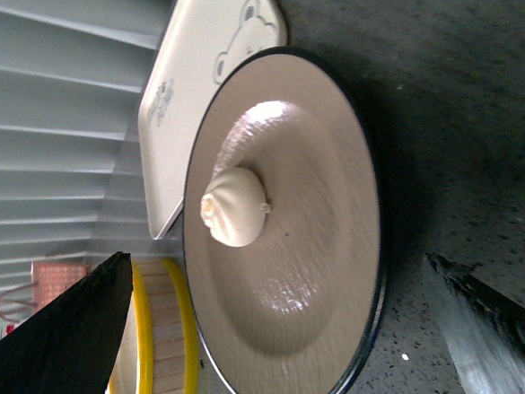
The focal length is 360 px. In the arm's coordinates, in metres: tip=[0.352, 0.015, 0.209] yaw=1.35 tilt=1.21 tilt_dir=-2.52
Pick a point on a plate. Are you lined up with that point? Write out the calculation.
Plate: pixel (287, 303)
Going straight down, the gripper lands at: (487, 257)
Offset right in the picture ~ -0.116 m
Offset up in the picture ~ -0.036 m
Picture right, in the arm's axes = (cos(yaw), sin(yaw)) = (cos(1.35), sin(1.35)) = (0.219, 0.976)
Picture up, in the arm's axes = (-sin(yaw), cos(yaw)) = (-0.976, 0.219)
Move = offset right * picture right + offset up * picture up = -0.116 * (0.219, 0.976) + (-0.036) * (-0.976, 0.219) = (0.010, -0.121) m
Goal = tip + move = (0.352, 0.015) + (0.010, -0.121) = (0.362, -0.106) m
Distance to move = sqrt(0.010**2 + (-0.121)**2) = 0.121 m
Lined up (within 0.02 m)? 0.121 >= 0.02, so no
